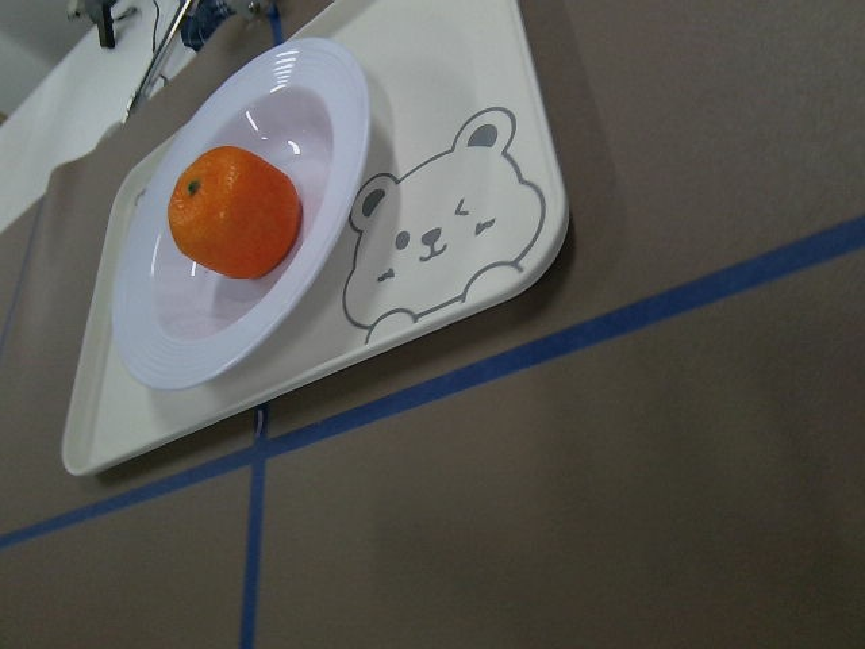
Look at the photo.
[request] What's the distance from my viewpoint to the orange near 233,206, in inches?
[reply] 12 inches.
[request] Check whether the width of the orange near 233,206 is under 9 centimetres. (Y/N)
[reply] Y.
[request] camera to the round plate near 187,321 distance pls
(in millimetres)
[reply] 351 millimetres.
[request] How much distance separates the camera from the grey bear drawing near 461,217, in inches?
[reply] 11 inches.
